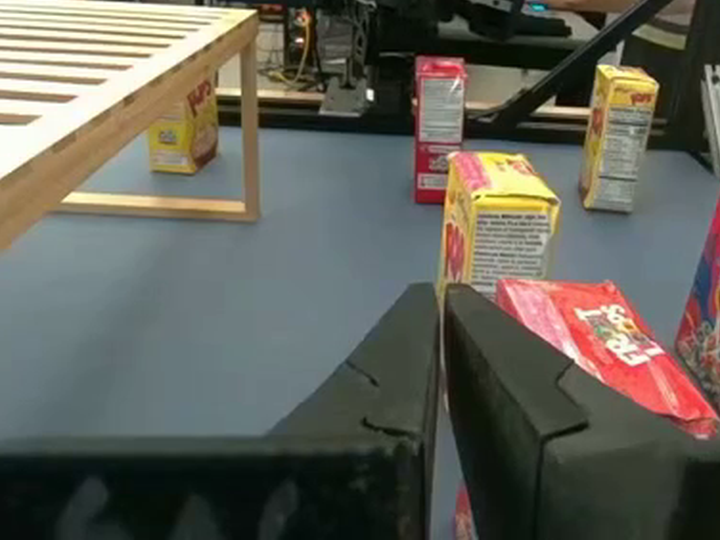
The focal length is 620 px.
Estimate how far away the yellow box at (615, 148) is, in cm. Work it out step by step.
Actual size: about 12.8 cm
Edge pixels: (606, 209), (629, 67)
Size in pixels = sqrt((629 - 606)^2 + (209 - 67)^2) = 144 px
Depth = focal length * actual size / size in pixels = 620 * 12.8 / 144 = 55.1 cm
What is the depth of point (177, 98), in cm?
28.9
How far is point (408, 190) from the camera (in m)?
0.594
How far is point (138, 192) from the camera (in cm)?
55.9
